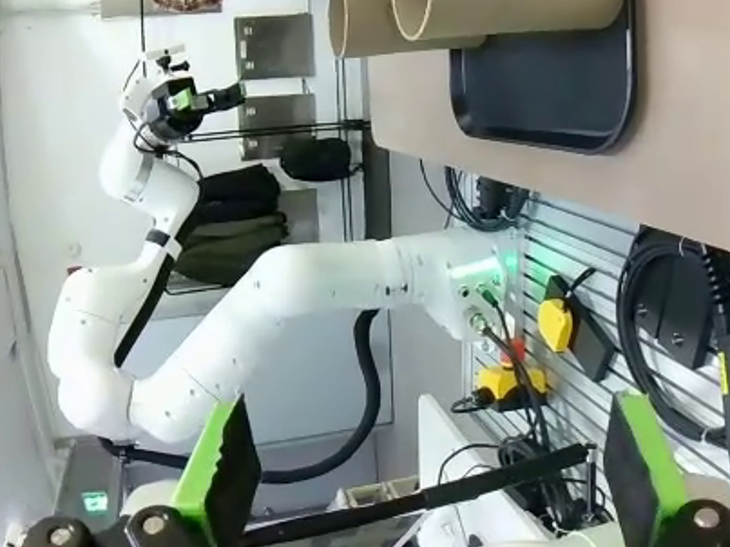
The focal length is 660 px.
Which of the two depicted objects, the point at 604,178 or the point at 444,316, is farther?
the point at 444,316

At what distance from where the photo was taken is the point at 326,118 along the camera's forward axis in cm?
431.5

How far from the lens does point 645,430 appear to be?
119mm

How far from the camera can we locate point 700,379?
600 mm

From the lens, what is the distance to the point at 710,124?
36.7 cm

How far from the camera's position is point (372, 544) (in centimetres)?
356.0

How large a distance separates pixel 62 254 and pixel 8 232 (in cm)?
40.7

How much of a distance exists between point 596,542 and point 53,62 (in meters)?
4.19

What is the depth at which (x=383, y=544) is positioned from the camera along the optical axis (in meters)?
3.58

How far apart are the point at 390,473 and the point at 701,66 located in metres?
4.73

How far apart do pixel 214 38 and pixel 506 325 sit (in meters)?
3.66

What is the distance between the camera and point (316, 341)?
4.29 metres

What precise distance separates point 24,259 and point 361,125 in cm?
244.7

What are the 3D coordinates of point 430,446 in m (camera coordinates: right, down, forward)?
(0.128, 0.349, 1.281)

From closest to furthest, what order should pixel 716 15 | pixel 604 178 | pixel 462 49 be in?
pixel 716 15 → pixel 604 178 → pixel 462 49

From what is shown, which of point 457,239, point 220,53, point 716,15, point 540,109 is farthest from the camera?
point 220,53

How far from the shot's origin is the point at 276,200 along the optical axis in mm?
4108

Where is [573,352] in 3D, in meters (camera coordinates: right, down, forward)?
(0.267, 0.104, 0.809)

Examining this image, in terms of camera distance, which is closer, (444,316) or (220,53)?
(444,316)

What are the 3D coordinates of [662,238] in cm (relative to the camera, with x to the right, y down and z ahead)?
(29.5, -3.3, 60.4)

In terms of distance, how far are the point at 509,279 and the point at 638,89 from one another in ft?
1.80

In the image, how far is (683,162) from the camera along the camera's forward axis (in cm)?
39.9

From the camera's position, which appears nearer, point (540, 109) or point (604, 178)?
point (604, 178)
